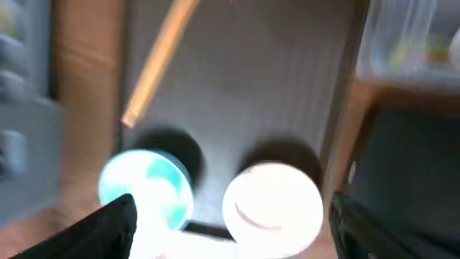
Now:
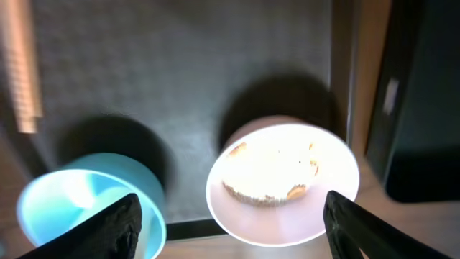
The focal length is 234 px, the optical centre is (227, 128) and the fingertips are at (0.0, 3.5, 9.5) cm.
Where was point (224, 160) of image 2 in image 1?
[239, 182]
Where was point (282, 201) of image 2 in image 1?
[266, 227]
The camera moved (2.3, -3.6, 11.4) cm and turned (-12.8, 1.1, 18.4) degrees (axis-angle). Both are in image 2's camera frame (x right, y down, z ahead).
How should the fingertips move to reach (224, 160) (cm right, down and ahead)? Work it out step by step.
In image 1: (239, 182)
Lens distortion: small
With the camera's turn undone = (239, 182) rotated by (12.8, -1.1, -18.4) degrees = (242, 124)
Shift in y = 124 − 160 = -36 px
Pixels from centre = 124 − 128 = -4 px
Depth = (focal length × move down − pixels from centre × move ahead) / shift = (234 × (-3.6) − (-4) × 11.4) / (-36) = (-842.4 − (-45.6)) / (-36) = -796.8 / (-36) = 22.1 cm
Right of the camera = (x − centre x) × depth / focal length = (224 − 227) × 22.1 / 234 = -0.3 cm
Down from the camera = (y − centre y) × depth / focal length = (160 − 128) × 22.1 / 234 = 3.0 cm
Offset = (right, down, depth) − fingertips = (-0.3, 3.0, 22.1) − (0.0, 3.5, 9.5) = (-0.3, -0.5, 12.6) cm
Between the fingers? no
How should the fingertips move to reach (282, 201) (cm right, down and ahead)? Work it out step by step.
In image 1: (266, 227)
Lens distortion: small
With the camera's turn undone = (266, 227) rotated by (12.8, -1.1, -18.4) degrees = (279, 155)
Shift in y = 155 − 201 = -46 px
Pixels from centre = 155 − 128 = 27 px
Depth = (focal length × move down − pixels from centre × move ahead) / shift = (234 × (-3.6) − 27 × 11.4) / (-46) = (-842.4 − 307.8) / (-46) = -1150.2 / (-46) = 25.0 cm
Right of the camera = (x − centre x) × depth / focal length = (282 − 227) × 25.0 / 234 = 5.9 cm
Down from the camera = (y − centre y) × depth / focal length = (201 − 128) × 25.0 / 234 = 7.8 cm
Offset = (right, down, depth) − fingertips = (5.9, 7.8, 25.0) − (0.0, 3.5, 9.5) = (5.9, 4.3, 15.5) cm
Between the fingers? no
